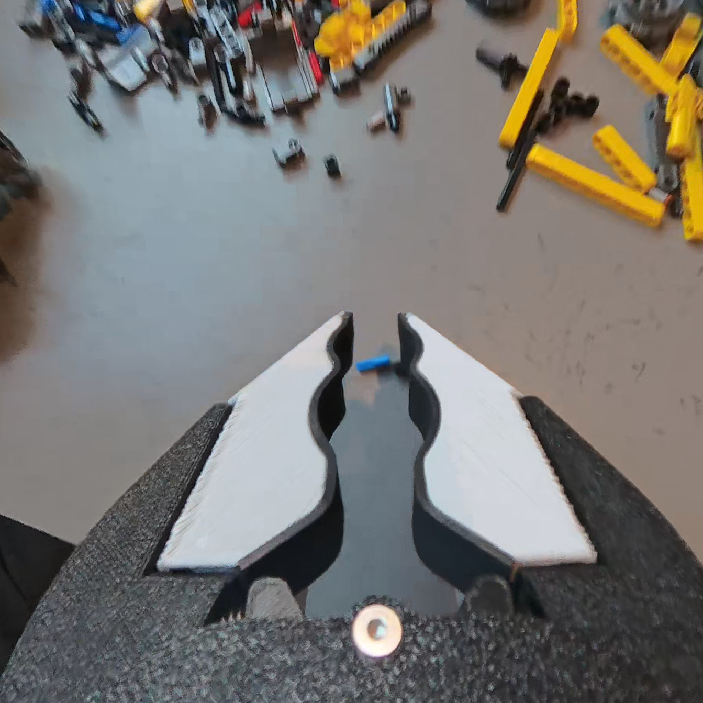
The distance between the lens and the spot at (591, 17) is 9 inches.
Measured from the camera, the spot at (487, 599) is 2 inches away.
The vector from the spot at (222, 185) to the spot at (487, 599) has a length of 9 inches.
Between the spot at (535, 658) and the spot at (475, 68), the more distant from the lens is the spot at (475, 68).
Of the spot at (222, 185) and the spot at (317, 441), the one in front from the camera's view is the spot at (317, 441).
The straight-line distance between the spot at (535, 658) and the spot at (317, 441) is 2 inches.
